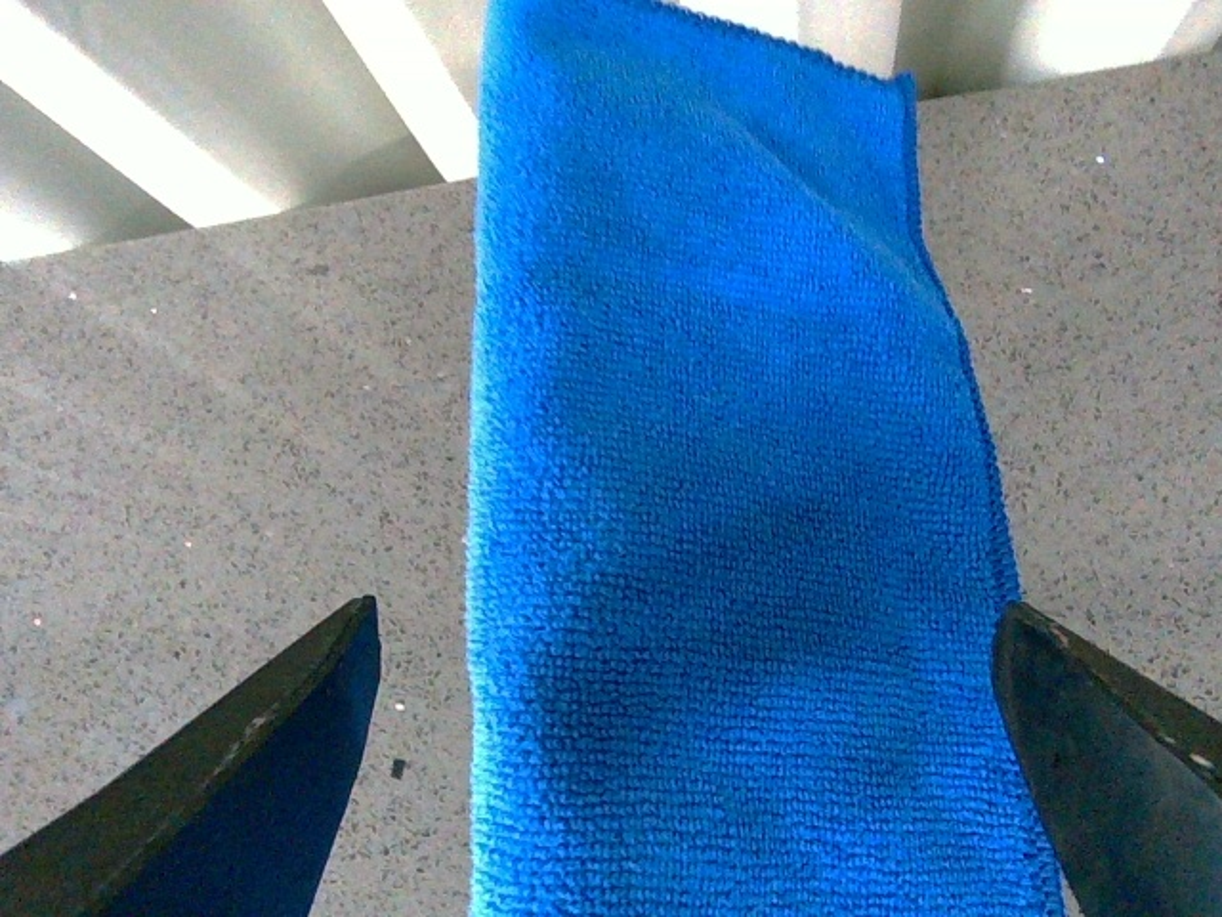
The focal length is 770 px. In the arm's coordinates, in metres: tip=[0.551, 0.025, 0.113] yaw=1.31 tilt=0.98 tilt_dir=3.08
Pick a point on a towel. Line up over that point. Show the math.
Towel: at (739, 562)
Going straight down, the gripper lands at: (709, 672)
Error right in the picture ≈ 0.005 m
Error up in the picture ≈ 0.021 m
Picture right, in the arm's axes = (cos(yaw), sin(yaw)) = (cos(1.31), sin(1.31)) = (0.258, 0.966)
Picture up, in the arm's axes = (-sin(yaw), cos(yaw)) = (-0.966, 0.258)
Move = error right * picture right + error up * picture up = 0.005 * (0.258, 0.966) + 0.021 * (-0.966, 0.258) = (-0.019, 0.010) m
New position = tip + move = (0.551, 0.025) + (-0.019, 0.010) = (0.532, 0.035) m
Length of the move = sqrt((-0.019)^2 + 0.010^2) = 0.021 m
Lined up before moving (within 0.02 m)? 0.021 >= 0.02, so no
